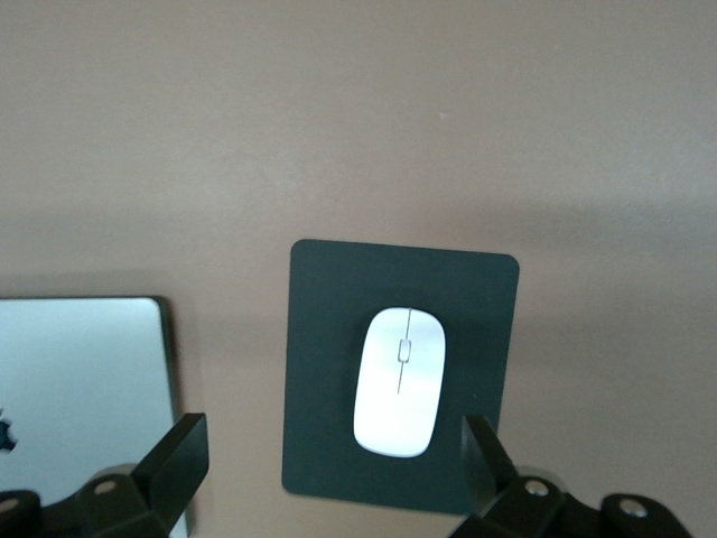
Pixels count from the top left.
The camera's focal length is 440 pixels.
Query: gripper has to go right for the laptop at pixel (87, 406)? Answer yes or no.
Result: No
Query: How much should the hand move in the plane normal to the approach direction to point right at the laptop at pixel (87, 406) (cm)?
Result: left by 20.8 and down by 5.8
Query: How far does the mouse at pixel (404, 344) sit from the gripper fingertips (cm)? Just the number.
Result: 14.1
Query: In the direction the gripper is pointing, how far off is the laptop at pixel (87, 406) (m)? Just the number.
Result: 0.173
